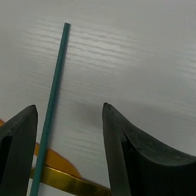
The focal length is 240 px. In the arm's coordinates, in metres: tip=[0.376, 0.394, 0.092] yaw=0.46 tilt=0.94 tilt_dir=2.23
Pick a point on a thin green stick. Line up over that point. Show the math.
Thin green stick: at (55, 82)
Spot straight below the gripper: (89, 104)
Gap right in the picture: about -0.028 m
Gap up in the picture: about 0.018 m
Picture right, in the arm's axes = (cos(yaw), sin(yaw)) = (cos(0.46), sin(0.46)) = (0.896, 0.444)
Picture up, in the arm's axes = (-sin(yaw), cos(yaw)) = (-0.444, 0.896)
Move = gap right * picture right + gap up * picture up = -0.028 * (0.896, 0.444) + 0.018 * (-0.444, 0.896) = (-0.033, 0.004) m
Target = tip + move = (0.376, 0.394) + (-0.033, 0.004) = (0.343, 0.398) m
Distance to move = sqrt((-0.033)^2 + 0.004^2) = 0.033 m
Lined up already (within 0.02 m)? 0.033 >= 0.02, so no
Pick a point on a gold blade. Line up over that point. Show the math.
Gold blade: at (71, 184)
Spot straight below the gripper: (89, 104)
Gap right in the picture: about -0.019 m
Gap up in the picture: about -0.069 m
Picture right, in the arm's axes = (cos(yaw), sin(yaw)) = (cos(0.46), sin(0.46)) = (0.896, 0.444)
Picture up, in the arm's axes = (-sin(yaw), cos(yaw)) = (-0.444, 0.896)
Move = gap right * picture right + gap up * picture up = -0.019 * (0.896, 0.444) + (-0.069) * (-0.444, 0.896) = (0.014, -0.070) m
Target = tip + move = (0.376, 0.394) + (0.014, -0.070) = (0.390, 0.324) m
Distance to move = sqrt(0.014^2 + (-0.070)^2) = 0.071 m
Lined up already (within 0.02 m)? 0.071 >= 0.02, so no
